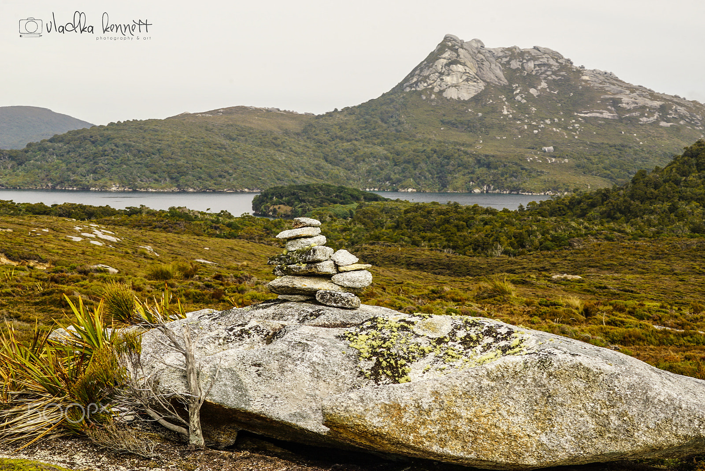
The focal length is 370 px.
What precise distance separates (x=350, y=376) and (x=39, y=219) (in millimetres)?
52136

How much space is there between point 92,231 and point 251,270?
1963 centimetres

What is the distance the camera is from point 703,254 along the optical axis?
43594mm

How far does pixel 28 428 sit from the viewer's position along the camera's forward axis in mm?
5246

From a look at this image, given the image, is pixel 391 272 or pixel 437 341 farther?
pixel 391 272

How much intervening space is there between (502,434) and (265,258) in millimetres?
45305

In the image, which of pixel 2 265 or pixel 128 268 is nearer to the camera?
pixel 2 265

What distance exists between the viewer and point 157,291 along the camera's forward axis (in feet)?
60.7

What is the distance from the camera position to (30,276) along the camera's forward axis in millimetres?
19750

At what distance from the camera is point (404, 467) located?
585 cm

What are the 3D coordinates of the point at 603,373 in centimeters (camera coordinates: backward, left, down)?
(-541, -370, 203)

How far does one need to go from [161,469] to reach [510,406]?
4997 mm

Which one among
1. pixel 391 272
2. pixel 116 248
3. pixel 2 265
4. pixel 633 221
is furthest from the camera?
pixel 633 221

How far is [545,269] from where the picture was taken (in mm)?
42906

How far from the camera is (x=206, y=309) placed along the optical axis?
989cm

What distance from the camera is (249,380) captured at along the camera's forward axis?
614 cm

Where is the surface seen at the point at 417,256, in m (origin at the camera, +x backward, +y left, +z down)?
(-56.00, -9.92, 3.23)

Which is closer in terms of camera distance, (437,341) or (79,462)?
(79,462)

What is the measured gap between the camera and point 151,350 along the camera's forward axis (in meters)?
7.21

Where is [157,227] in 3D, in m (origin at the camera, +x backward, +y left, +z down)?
(-62.19, 32.97, -1.42)

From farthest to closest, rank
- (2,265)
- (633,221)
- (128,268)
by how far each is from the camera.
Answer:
(633,221) > (128,268) > (2,265)

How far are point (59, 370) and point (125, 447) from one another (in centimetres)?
184

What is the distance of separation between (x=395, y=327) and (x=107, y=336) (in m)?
5.34
